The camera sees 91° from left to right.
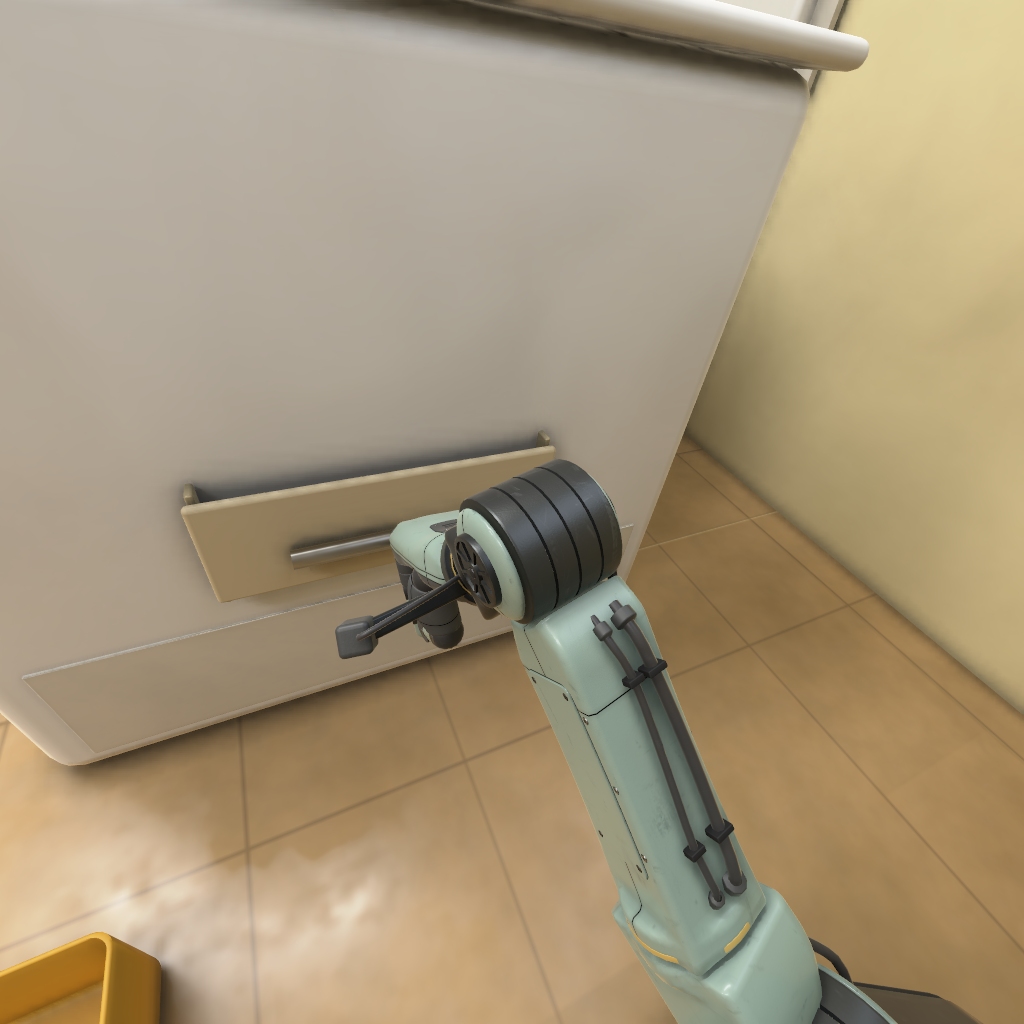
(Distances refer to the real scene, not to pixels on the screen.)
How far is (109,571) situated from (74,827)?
40.3 cm

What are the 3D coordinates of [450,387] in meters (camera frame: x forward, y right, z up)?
(0.546, -0.067, 0.135)

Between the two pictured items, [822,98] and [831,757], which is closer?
[831,757]

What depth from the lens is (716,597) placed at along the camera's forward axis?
1.084 metres

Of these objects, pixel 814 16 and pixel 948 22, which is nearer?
pixel 948 22

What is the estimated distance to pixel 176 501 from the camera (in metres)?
0.499

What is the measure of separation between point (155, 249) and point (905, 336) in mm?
1226

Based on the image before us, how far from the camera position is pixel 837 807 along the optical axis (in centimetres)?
77.8

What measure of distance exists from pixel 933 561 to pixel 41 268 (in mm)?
1397

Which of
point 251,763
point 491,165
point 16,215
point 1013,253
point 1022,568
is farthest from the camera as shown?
point 1022,568

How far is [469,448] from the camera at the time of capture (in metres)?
0.611

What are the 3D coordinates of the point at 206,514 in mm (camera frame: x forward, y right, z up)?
(486, -295, -2)

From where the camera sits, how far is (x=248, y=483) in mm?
519

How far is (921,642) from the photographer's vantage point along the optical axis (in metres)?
1.052

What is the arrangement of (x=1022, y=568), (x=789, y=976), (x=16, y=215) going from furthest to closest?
(x=1022, y=568)
(x=16, y=215)
(x=789, y=976)

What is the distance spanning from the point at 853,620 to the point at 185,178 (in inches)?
50.77

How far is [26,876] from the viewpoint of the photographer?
0.610m

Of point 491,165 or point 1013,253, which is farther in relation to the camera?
point 1013,253

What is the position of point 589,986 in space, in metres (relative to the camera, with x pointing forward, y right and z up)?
(0.592, 0.091, -0.558)

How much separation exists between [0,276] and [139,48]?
0.177 meters

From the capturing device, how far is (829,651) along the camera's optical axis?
1007 mm

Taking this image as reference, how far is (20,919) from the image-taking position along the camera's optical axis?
581 mm

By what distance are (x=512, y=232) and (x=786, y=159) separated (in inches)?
12.93
